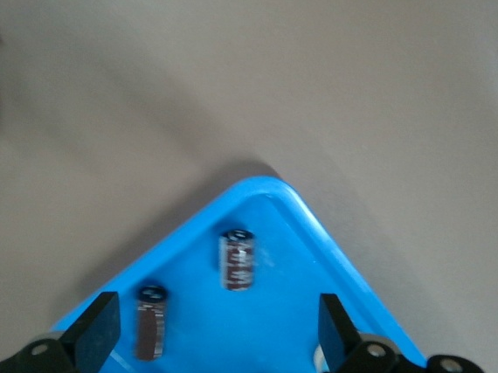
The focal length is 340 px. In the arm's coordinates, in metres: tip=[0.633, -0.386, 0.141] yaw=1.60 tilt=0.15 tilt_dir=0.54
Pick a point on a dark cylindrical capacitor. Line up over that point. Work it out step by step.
Dark cylindrical capacitor: at (236, 243)
Spot straight below the gripper: (216, 219)
Offset right in the image ~ 0.016 m
Offset up in the image ~ -0.012 m
Image right, in the arm's axes = (cos(yaw), sin(yaw)) = (cos(1.60), sin(1.60)) = (-0.029, 1.000)
Image up, in the arm's axes = (-sin(yaw), cos(yaw)) = (-1.000, -0.029)
Move = offset right * image right + offset up * image up = 0.016 * (-0.029, 1.000) + (-0.012) * (-1.000, -0.029) = (0.012, 0.016) m
New position = tip + move = (0.633, -0.386) + (0.012, 0.016) = (0.645, -0.370) m
Distance to move = sqrt(0.012**2 + 0.016**2) = 0.02000 m
Lined up to begin with (within 0.02 m)? 0.02000 >= 0.02, so no
